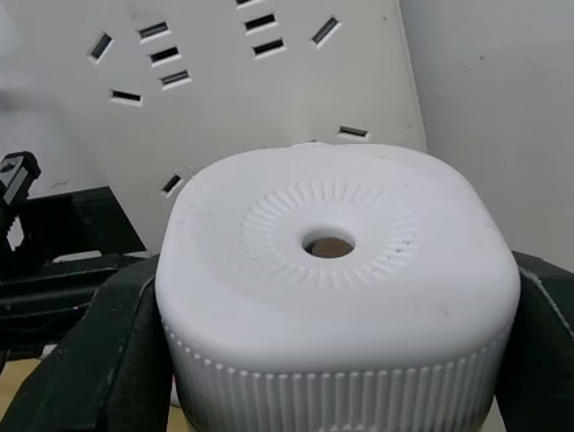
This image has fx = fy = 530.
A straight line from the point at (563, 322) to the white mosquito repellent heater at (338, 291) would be 3.0 cm long.
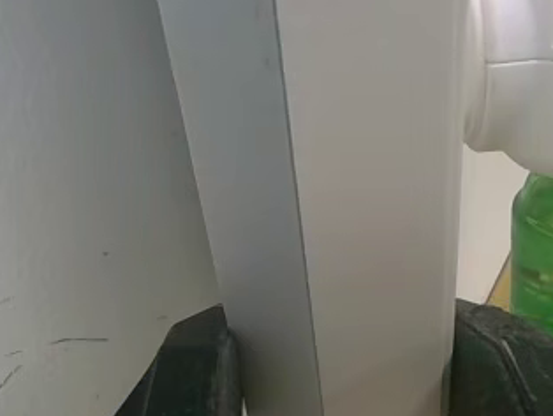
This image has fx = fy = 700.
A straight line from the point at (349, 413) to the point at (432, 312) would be 1.8 cm long.
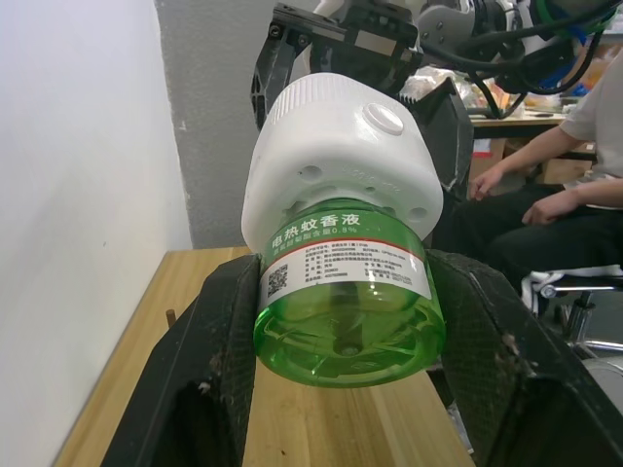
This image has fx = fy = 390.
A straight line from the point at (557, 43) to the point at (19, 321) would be 40.0 cm long.
